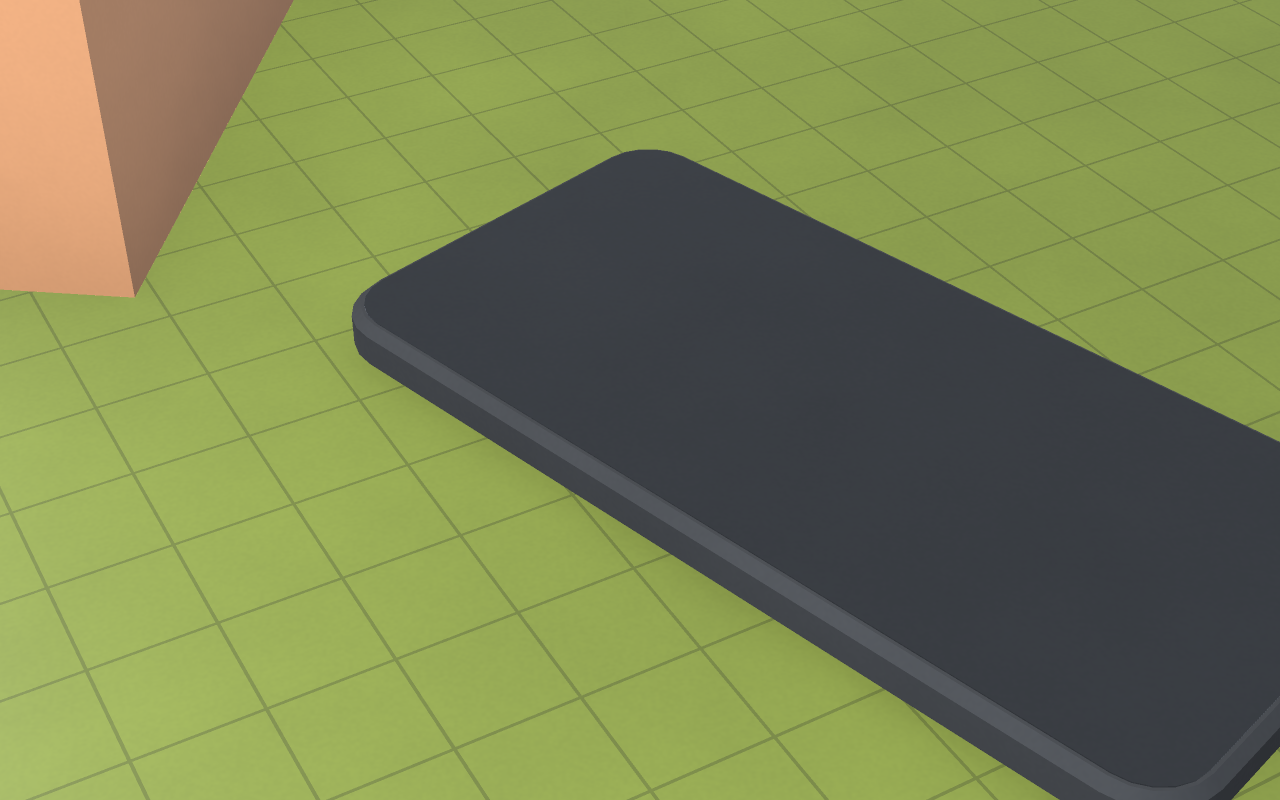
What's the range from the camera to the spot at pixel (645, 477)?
The spot at pixel (645, 477) sits about 26.4 centimeters away.
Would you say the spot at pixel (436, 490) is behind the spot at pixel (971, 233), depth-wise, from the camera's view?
no
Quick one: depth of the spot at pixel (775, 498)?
The depth is 26.0 centimeters.
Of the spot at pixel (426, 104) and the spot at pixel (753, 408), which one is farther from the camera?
the spot at pixel (426, 104)
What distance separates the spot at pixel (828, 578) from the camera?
Around 24.8 centimeters.
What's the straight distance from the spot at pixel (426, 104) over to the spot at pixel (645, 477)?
Best guess: 12.5 centimeters.
